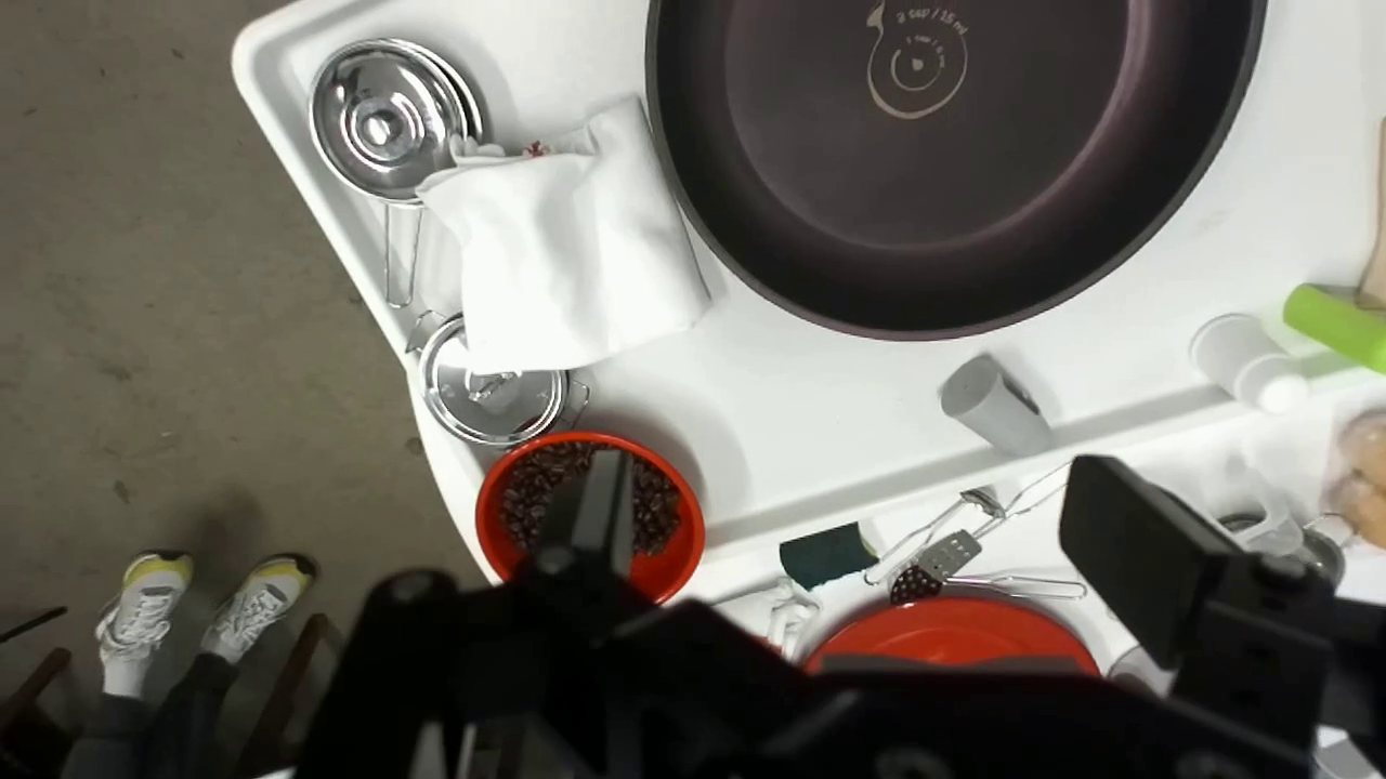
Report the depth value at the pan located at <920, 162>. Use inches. Approx. 19.2 inches.
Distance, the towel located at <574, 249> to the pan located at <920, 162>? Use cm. Approx. 21.9 centimeters.
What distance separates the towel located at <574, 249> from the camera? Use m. Approx. 0.487 meters.
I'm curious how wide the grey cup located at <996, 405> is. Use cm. Approx. 4.4 centimeters.
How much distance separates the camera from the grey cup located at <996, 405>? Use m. Approx. 0.513 meters.
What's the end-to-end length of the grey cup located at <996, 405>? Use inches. Approx. 3.0 inches.
